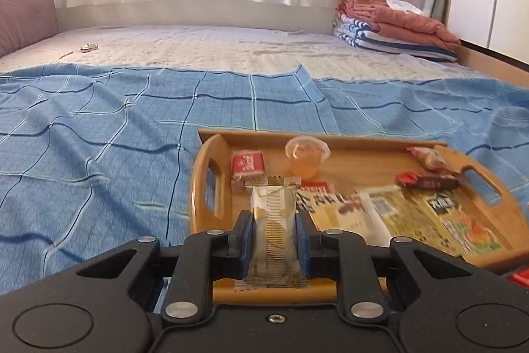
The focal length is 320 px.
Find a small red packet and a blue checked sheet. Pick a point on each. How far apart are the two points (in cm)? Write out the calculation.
Small red packet: at (248, 165), depth ≈ 34.3 cm
Blue checked sheet: at (66, 145), depth ≈ 32.7 cm
Gap across the image ≈ 22.8 cm
Depth gap = 34.3 - 32.7 = 1.6 cm
Straight-line distance = √(gap across the image² + depth gap²) = √(22.8² + 1.6²) = 22.9 cm
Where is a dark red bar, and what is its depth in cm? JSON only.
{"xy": [426, 181], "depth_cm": 34.4}
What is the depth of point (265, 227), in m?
0.14
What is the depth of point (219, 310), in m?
0.06
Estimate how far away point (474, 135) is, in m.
0.51
